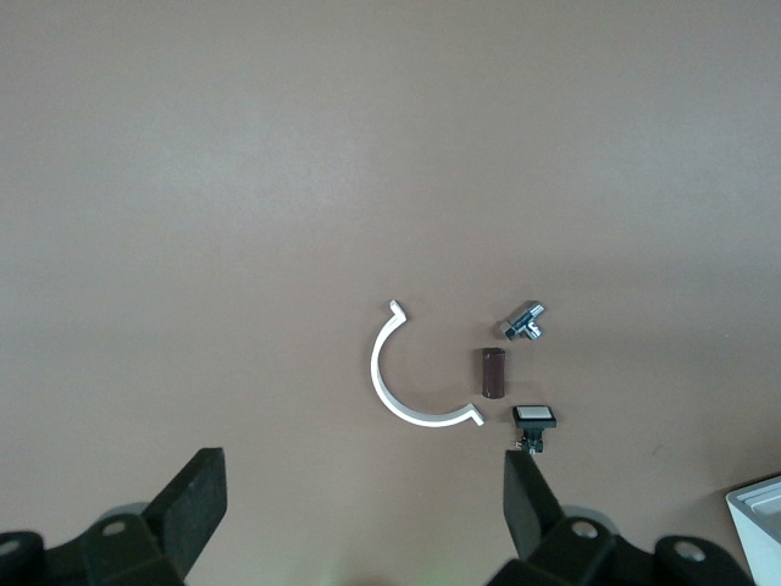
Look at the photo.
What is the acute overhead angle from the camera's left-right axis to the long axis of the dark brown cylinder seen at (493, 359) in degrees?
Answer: 88°
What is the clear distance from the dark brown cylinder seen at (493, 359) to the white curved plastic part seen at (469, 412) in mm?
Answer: 21 millimeters
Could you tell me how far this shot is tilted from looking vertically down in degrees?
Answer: 10°
